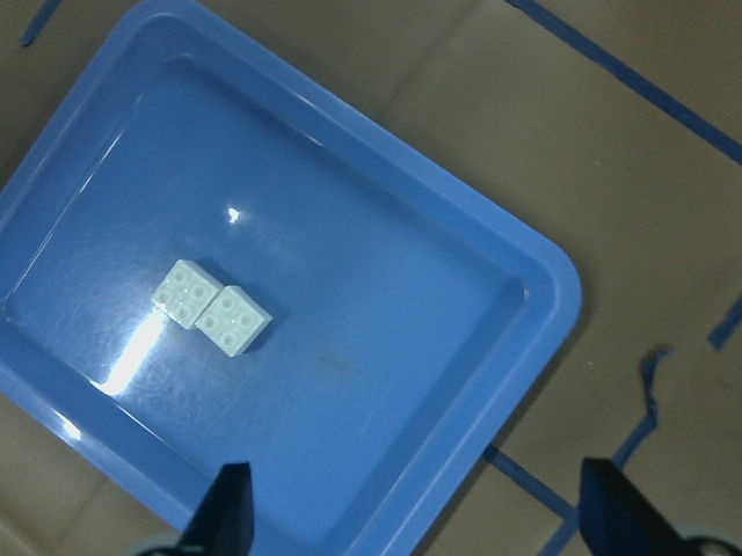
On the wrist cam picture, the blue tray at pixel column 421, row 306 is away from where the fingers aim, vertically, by 1.9 cm up.
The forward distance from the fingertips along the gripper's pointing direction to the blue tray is 18.5 cm.
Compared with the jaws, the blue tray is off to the right.
